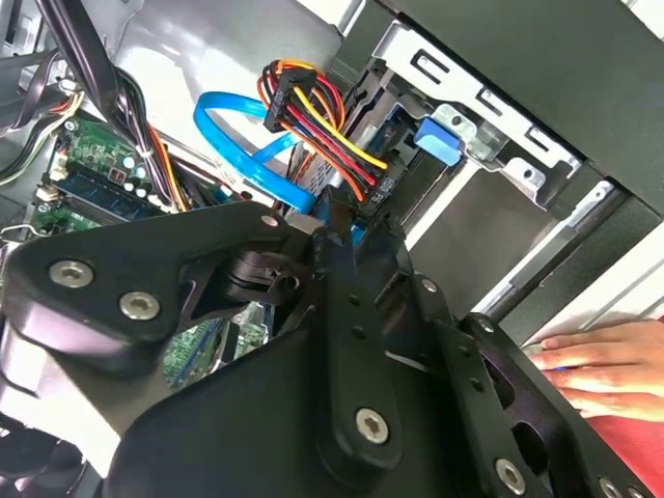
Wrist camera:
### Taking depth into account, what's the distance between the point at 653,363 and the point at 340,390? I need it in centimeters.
Roughly 41.5 cm

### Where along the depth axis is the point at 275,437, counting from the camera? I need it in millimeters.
Roughly 64 mm

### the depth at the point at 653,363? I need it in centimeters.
Roughly 35.9 cm

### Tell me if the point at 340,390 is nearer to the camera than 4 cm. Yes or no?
No

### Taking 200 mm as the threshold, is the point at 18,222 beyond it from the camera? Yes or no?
Yes

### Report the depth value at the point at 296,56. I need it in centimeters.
Roughly 27.9 cm

